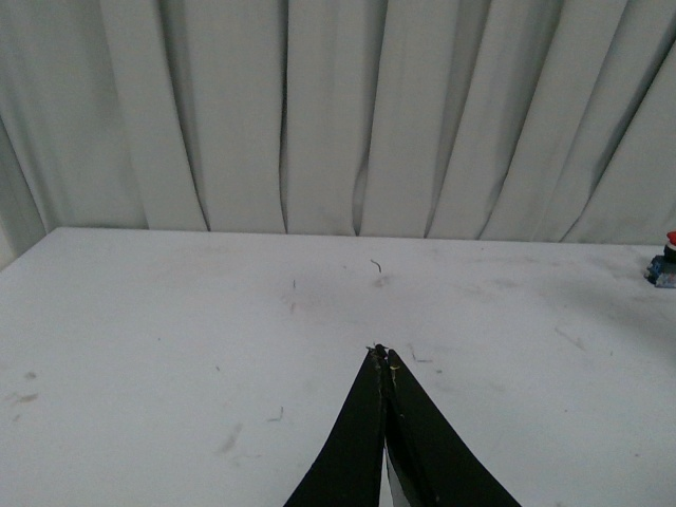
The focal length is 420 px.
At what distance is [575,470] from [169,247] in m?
0.569

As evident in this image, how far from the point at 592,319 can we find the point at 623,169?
23.6 cm

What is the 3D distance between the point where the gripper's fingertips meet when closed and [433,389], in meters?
0.351

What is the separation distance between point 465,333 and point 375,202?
243 mm

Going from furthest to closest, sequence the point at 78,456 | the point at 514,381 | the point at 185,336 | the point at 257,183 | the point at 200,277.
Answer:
the point at 257,183
the point at 200,277
the point at 185,336
the point at 514,381
the point at 78,456

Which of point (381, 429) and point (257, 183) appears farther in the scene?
point (257, 183)

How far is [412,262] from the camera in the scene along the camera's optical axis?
62.8 cm

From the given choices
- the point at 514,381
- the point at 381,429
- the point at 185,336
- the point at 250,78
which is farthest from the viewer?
the point at 250,78

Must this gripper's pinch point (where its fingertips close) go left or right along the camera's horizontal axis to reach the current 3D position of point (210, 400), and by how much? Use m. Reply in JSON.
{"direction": "left", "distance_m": 0.129}

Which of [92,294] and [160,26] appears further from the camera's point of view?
[92,294]

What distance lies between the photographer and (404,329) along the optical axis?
1.647ft

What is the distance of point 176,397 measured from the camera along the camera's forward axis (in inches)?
15.75

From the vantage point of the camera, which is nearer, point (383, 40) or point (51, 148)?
point (383, 40)

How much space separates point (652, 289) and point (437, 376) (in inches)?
15.04

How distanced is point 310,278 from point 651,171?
1.699ft

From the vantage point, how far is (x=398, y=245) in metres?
0.670

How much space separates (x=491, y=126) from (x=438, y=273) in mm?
213

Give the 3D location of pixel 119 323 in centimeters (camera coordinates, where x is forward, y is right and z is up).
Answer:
(49.1, -25.6, -7.5)

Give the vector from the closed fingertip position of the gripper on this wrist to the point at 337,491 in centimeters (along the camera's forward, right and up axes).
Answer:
(-4.2, -0.9, -1.2)

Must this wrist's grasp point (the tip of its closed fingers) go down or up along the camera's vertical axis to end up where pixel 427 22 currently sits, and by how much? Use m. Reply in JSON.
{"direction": "up", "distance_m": 0.295}

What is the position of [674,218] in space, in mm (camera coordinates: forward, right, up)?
(664, 535, 66)

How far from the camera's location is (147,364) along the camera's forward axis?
0.436m

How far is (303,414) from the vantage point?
389 mm

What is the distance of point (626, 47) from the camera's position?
0.502m

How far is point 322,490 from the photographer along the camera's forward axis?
6.0 cm

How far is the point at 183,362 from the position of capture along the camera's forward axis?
439 millimetres

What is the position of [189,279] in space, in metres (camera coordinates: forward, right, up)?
(0.567, -0.200, -0.027)
